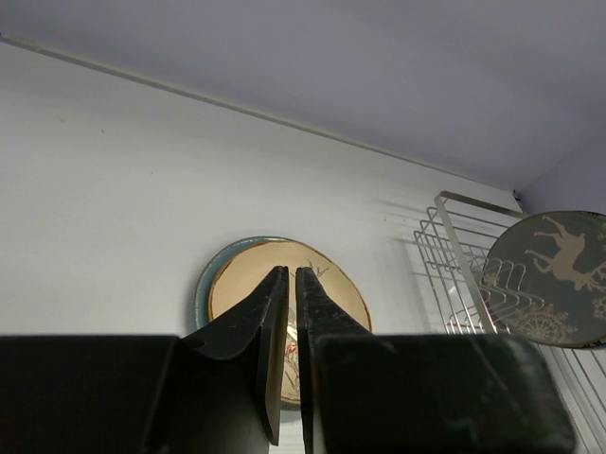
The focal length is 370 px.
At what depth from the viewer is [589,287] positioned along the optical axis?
515 mm

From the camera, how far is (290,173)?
61.9cm

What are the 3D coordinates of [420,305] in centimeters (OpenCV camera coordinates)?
(17.5, 11.2, 56.1)

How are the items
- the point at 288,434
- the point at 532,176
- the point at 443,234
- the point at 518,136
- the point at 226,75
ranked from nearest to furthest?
the point at 288,434 → the point at 226,75 → the point at 443,234 → the point at 518,136 → the point at 532,176

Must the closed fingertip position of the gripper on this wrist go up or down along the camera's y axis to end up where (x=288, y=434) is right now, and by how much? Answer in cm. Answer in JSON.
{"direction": "down", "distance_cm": 18.8}

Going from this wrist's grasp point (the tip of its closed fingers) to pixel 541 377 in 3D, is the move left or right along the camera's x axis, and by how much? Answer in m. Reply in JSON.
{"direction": "right", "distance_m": 0.026}

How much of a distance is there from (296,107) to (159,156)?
30.1 cm

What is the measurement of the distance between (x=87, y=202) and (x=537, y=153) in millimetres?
928

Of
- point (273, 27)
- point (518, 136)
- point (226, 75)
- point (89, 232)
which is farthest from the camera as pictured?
point (518, 136)

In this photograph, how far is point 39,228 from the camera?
1.276ft

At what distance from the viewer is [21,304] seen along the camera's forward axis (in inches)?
13.45

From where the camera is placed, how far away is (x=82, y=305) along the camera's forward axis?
0.362 metres

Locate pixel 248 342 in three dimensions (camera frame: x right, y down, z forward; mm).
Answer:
(-11, 22, 74)

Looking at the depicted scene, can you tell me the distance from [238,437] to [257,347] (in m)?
0.018

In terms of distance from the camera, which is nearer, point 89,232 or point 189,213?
point 89,232

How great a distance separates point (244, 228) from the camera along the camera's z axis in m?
0.506

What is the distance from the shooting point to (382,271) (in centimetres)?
57.0

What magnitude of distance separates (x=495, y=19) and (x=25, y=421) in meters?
0.767

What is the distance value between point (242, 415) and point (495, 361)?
0.050 metres

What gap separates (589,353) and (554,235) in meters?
0.280

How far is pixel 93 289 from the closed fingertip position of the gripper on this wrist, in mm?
312

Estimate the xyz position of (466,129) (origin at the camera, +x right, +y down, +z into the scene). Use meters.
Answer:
(0.346, -0.223, 0.794)

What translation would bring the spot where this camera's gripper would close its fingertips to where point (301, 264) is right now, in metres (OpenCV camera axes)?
(0.001, 0.025, 0.329)

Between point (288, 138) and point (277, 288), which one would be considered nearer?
point (277, 288)

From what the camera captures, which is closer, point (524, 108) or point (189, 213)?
point (189, 213)

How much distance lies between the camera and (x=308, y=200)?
598 millimetres

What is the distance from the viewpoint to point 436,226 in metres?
0.710
